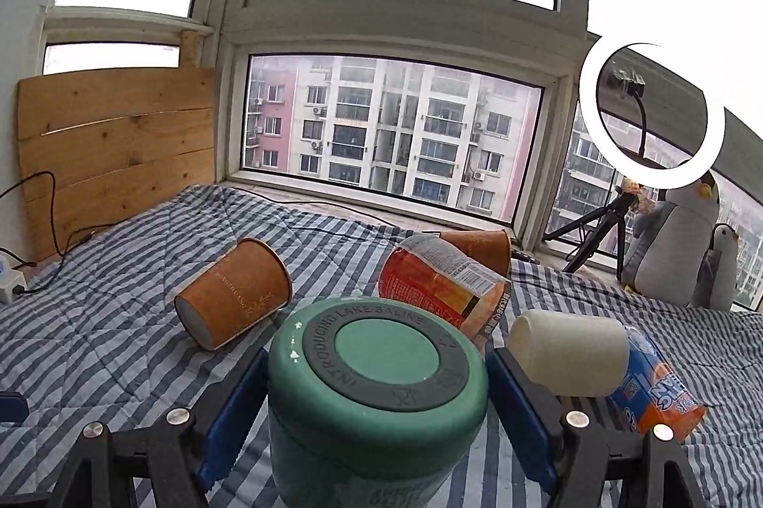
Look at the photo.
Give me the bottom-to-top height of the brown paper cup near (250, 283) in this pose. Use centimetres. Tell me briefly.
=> Its top is 6.4 cm up.
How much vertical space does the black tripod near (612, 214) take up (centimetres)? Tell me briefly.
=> Its top is 14.9 cm up.
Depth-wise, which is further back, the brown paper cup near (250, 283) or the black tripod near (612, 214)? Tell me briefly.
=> The black tripod, by depth.
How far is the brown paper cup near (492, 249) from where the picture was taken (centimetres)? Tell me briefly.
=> The depth is 38.1 cm.
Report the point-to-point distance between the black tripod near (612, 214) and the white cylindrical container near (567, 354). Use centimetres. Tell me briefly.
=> Estimated: 36.5 cm.
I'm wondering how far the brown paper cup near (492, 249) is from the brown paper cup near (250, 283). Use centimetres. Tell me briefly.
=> Roughly 27.7 cm in a straight line.
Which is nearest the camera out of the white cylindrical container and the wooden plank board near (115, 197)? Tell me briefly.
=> The white cylindrical container, I think.
